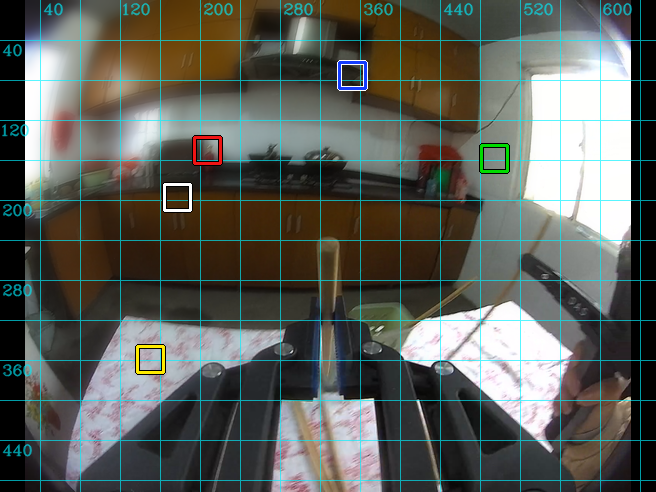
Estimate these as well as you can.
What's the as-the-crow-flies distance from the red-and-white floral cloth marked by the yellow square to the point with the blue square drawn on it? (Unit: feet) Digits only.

6.0

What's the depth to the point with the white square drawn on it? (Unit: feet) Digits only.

4.0

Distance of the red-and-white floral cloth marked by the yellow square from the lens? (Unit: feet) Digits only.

1.0

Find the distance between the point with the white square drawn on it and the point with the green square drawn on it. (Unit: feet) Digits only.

7.9

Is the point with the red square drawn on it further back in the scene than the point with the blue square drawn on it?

Yes.

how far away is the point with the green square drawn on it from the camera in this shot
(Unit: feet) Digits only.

4.9

